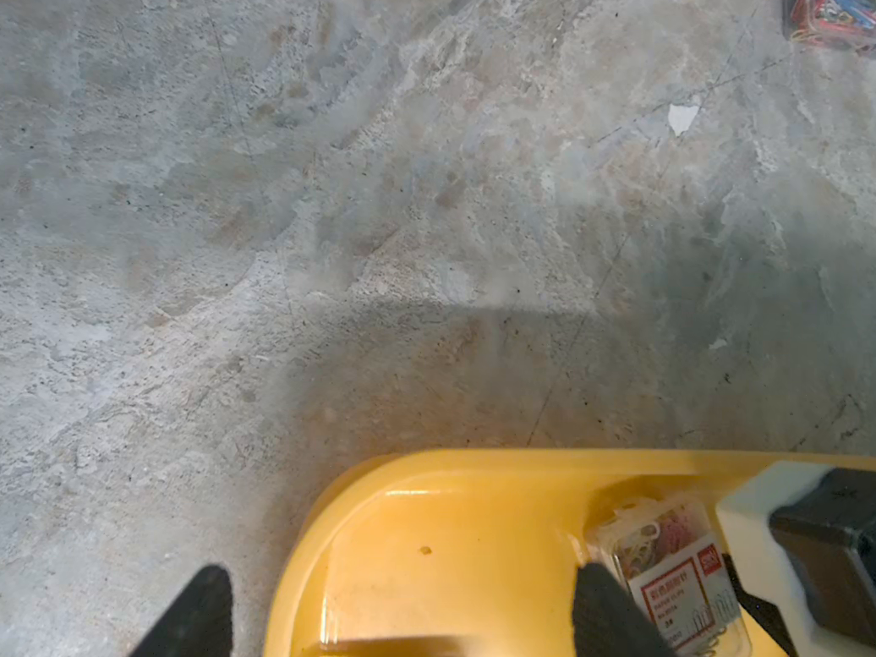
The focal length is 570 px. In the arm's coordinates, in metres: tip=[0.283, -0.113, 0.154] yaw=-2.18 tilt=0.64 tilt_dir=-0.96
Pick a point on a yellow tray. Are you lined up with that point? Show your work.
Yellow tray: pixel (436, 561)
Spot straight below the gripper: (313, 440)
Error right in the image: about 0.052 m
Error up in the image: about -0.047 m
Image right, in the arm's axes = (cos(yaw), sin(yaw)) = (cos(-2.18), sin(-2.18)) = (-0.572, -0.820)
Image up, in the arm's axes = (-sin(yaw), cos(yaw)) = (0.820, -0.572)
Move = error right * image right + error up * image up = 0.052 * (-0.572, -0.820) + (-0.047) * (0.820, -0.572) = (-0.068, -0.016) m
Target = tip + move = (0.283, -0.113) + (-0.068, -0.016) = (0.215, -0.129) m
Length of the move = sqrt((-0.068)^2 + (-0.016)^2) = 0.070 m
Lined up (within 0.02 m)? 0.070 >= 0.02, so no
